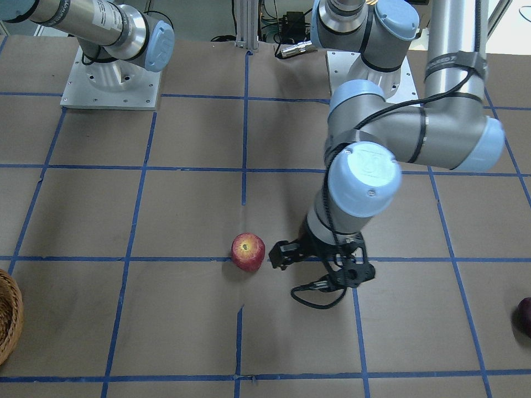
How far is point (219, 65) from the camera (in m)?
1.156
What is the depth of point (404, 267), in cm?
86.4
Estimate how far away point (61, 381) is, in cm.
71.7
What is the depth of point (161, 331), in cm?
77.0
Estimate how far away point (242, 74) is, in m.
1.143
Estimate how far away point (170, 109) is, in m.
1.057
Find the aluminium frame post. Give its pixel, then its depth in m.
(246, 11), 1.088 m
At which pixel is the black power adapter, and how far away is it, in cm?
(293, 23), 221.9 cm
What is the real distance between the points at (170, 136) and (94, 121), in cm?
21.4
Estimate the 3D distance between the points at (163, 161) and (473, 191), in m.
0.789
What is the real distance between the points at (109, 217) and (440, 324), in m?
0.763
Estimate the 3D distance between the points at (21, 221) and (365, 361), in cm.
80.9
